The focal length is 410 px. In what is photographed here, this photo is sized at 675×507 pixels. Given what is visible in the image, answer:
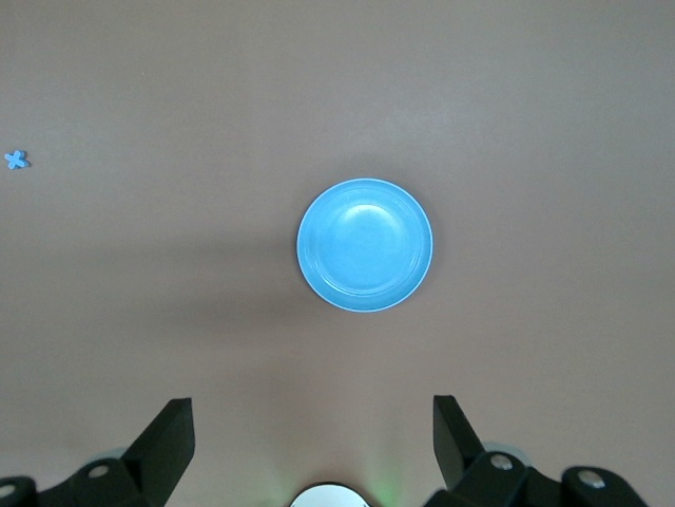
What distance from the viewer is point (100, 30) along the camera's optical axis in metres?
0.560

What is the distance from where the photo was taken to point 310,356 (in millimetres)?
655

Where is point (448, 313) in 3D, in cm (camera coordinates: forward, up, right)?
(63.7, -9.0, 17.0)

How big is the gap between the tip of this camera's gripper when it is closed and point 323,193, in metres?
0.440

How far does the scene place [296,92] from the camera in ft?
1.881

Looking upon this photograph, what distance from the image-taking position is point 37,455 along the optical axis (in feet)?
2.297

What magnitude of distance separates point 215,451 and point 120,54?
0.637m

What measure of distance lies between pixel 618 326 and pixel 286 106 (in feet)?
2.005

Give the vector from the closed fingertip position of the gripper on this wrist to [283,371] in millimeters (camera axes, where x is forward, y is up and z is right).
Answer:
(497, -128, -81)

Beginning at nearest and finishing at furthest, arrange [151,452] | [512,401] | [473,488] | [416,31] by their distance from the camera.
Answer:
[473,488]
[151,452]
[416,31]
[512,401]

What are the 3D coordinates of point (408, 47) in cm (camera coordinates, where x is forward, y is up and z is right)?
(55.9, 28.7, 9.5)

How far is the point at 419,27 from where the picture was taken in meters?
0.554

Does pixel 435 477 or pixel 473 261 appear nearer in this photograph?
pixel 473 261

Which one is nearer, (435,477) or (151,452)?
(151,452)

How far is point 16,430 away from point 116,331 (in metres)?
0.264

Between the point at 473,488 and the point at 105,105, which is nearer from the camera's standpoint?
the point at 473,488

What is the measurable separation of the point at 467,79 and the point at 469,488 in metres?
0.578

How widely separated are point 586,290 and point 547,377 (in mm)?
153

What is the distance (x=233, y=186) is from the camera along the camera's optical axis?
60.2cm

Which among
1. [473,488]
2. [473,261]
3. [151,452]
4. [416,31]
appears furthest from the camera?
[473,261]

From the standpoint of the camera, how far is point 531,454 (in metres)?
0.687

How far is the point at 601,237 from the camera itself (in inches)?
23.94

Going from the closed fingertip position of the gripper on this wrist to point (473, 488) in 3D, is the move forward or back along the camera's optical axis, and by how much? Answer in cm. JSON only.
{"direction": "back", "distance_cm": 7.0}

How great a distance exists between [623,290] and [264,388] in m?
0.587

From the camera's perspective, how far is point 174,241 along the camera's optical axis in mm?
620

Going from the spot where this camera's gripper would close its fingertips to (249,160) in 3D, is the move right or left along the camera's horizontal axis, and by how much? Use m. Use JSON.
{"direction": "left", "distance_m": 0.121}

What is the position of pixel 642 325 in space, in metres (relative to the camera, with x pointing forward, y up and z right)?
(0.636, -0.111, 0.477)
